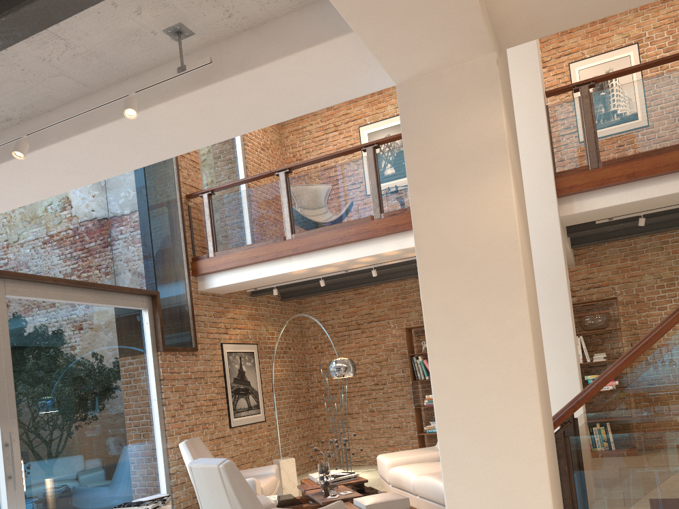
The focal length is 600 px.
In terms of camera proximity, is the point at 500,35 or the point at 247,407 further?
the point at 247,407

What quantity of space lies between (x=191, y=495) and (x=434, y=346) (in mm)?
5441

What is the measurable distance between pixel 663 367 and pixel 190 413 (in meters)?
5.84

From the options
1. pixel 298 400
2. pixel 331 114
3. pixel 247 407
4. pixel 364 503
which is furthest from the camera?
pixel 331 114

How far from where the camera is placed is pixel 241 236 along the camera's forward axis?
7.75 metres

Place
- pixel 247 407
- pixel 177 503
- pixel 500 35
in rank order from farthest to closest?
pixel 247 407
pixel 177 503
pixel 500 35

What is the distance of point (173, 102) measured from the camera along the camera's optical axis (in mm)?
3023

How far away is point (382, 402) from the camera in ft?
31.6

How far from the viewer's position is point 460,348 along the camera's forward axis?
2547 millimetres

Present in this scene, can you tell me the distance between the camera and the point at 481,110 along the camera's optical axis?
268 centimetres

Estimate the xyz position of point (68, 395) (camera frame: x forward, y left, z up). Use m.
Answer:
(5.77, 2.70, -1.39)

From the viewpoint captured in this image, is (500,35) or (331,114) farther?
(331,114)

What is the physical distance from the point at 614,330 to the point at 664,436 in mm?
6310

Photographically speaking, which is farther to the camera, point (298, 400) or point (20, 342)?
point (298, 400)

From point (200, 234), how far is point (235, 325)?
1417 millimetres

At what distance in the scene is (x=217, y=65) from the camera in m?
2.91

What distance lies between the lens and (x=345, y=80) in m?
3.02

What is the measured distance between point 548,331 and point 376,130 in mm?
5479

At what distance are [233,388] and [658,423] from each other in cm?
635

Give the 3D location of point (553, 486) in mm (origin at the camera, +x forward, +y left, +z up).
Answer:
(2406, -914, -975)

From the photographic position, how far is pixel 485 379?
2481mm

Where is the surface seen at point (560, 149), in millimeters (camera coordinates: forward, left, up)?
(6296, -2229, 1031)

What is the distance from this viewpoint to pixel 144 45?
9.45 ft
